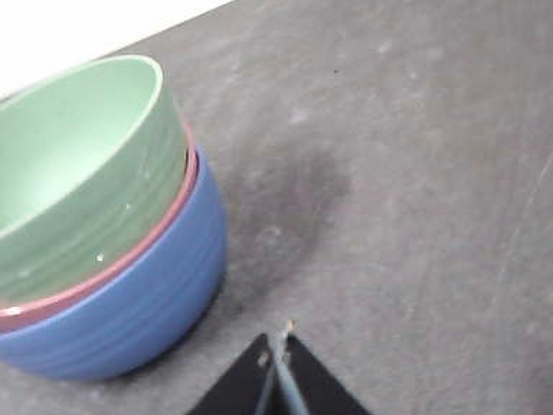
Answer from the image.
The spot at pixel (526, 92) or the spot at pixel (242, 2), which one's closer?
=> spot at pixel (526, 92)
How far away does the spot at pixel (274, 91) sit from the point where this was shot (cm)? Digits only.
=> 52.8
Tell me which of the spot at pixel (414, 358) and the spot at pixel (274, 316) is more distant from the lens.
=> spot at pixel (274, 316)
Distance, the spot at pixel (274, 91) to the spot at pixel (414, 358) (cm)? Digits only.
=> 31.3
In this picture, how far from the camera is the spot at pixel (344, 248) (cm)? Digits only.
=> 33.5
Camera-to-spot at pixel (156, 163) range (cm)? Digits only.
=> 26.7
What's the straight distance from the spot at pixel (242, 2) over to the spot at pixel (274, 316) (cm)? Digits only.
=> 53.5
